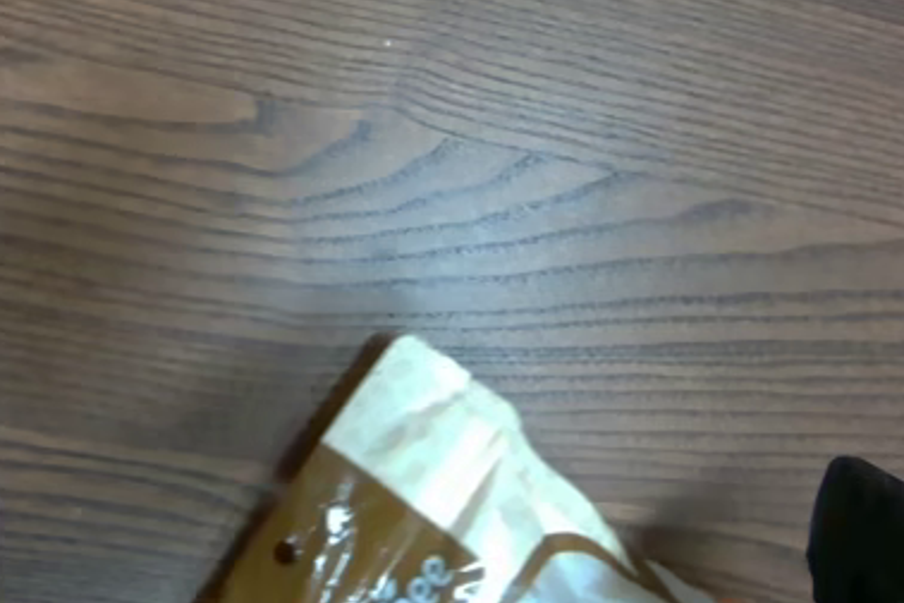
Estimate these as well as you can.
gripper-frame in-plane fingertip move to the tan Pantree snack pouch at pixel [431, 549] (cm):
right by 1.4; down by 12.7
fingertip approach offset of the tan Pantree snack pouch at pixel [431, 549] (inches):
4.1
